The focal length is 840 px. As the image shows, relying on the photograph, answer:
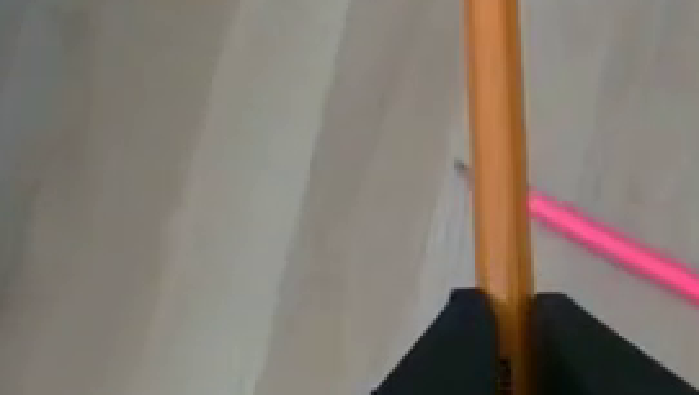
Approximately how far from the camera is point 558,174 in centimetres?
26.0

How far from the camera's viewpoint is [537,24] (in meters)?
0.273

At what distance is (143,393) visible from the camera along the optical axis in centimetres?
29.6

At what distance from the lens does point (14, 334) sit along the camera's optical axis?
320 mm

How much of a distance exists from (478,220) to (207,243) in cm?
20.6

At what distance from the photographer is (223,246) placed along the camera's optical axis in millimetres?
297

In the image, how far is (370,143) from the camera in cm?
28.6

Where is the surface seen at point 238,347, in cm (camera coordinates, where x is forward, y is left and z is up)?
(28.7, 3.6, -5.0)

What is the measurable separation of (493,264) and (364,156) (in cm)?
18.5

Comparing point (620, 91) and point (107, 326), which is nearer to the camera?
point (620, 91)

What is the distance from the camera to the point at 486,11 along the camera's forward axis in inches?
4.23

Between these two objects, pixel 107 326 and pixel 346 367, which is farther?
pixel 107 326

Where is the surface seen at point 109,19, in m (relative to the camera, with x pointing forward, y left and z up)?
(0.338, 0.093, 0.070)

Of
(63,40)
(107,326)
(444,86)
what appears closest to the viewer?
(444,86)

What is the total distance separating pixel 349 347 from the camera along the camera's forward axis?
0.272m

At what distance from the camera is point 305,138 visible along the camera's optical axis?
0.295 m

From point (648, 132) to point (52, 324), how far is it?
0.720 feet

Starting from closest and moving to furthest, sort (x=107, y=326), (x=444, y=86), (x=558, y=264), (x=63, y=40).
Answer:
(x=558, y=264)
(x=444, y=86)
(x=107, y=326)
(x=63, y=40)

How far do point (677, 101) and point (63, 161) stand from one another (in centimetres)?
22.5

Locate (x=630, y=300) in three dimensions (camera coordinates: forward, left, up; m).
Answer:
(0.243, -0.085, -0.031)

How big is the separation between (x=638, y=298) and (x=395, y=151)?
3.64 inches

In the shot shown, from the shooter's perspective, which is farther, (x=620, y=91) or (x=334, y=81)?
(x=334, y=81)
